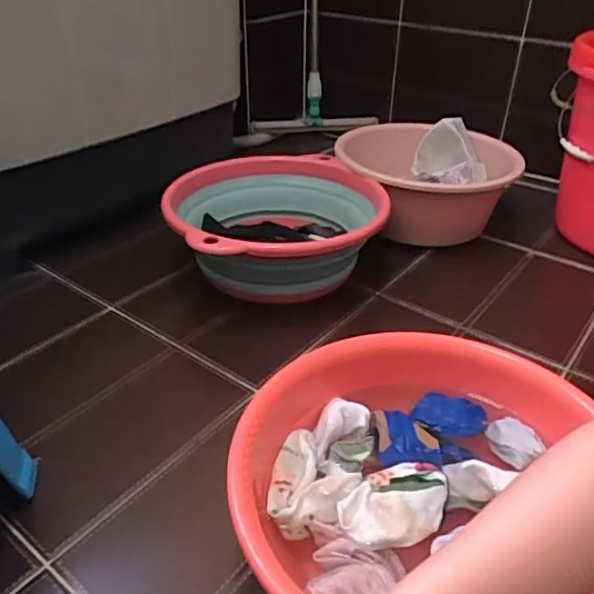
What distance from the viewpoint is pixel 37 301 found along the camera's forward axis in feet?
2.92

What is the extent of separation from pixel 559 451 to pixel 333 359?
0.32 m

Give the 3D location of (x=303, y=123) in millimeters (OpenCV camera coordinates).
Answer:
(18, -448, 1478)

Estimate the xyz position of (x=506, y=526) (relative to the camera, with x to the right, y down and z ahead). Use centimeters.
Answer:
(11.2, 12.3, 30.6)

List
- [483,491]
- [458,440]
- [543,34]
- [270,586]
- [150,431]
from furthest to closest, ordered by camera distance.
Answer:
[543,34] > [150,431] > [458,440] > [483,491] > [270,586]

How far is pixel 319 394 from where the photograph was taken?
2.058ft

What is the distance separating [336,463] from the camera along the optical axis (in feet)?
1.81

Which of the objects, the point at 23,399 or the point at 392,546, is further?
the point at 23,399

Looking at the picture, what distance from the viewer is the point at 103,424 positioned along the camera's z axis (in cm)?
69.8

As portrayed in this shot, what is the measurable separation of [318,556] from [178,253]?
0.70 meters

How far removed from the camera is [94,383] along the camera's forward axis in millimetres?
792

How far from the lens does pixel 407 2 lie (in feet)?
4.41

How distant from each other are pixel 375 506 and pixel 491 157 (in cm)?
89.8

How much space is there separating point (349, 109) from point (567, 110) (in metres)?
0.80

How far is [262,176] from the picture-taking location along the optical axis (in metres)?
1.07

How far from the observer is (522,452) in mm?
561

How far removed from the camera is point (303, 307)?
0.90 m

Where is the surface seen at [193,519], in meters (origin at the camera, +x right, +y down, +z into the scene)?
(-0.112, 0.239, 0.615)

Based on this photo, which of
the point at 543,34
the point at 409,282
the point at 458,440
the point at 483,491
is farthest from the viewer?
the point at 543,34

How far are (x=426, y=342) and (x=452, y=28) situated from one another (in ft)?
3.33

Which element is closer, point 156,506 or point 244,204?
point 156,506

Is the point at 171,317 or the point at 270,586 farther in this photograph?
the point at 171,317

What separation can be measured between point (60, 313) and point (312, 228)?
0.46 meters
